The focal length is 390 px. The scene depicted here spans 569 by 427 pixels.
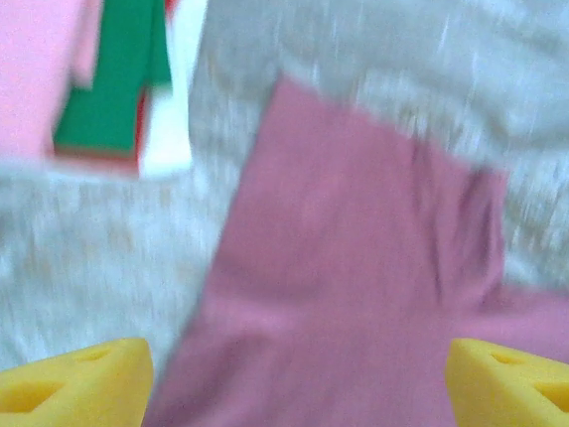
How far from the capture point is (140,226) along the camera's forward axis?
22.6cm

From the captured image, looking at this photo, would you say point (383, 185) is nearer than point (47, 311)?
No

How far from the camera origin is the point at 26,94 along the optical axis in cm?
17.5

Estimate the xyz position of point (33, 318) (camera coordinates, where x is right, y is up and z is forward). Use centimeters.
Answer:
(-13.4, -5.6, 20.8)

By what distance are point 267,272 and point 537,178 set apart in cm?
20.3

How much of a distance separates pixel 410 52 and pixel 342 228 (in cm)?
14.1

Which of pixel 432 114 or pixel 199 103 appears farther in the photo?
pixel 432 114

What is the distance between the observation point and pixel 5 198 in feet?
0.715

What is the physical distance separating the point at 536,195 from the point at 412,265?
0.359ft

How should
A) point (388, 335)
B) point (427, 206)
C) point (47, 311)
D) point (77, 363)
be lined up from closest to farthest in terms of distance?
1. point (77, 363)
2. point (47, 311)
3. point (388, 335)
4. point (427, 206)

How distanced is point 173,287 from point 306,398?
98 millimetres

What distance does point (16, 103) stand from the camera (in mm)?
174

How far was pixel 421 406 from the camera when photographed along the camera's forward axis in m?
0.227

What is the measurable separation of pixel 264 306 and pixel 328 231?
5.9cm

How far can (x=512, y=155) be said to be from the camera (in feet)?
0.891

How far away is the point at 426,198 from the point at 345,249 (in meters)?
0.067

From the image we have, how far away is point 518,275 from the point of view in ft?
0.831

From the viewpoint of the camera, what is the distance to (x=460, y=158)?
0.869ft

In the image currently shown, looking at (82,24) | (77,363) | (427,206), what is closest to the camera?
(77,363)

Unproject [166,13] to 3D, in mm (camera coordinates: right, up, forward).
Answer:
(-69, 117, 228)

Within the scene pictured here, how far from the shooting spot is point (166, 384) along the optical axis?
0.211 metres

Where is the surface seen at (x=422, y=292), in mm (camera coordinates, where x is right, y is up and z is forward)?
(87, -49, 242)

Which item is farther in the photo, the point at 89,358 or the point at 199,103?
the point at 199,103
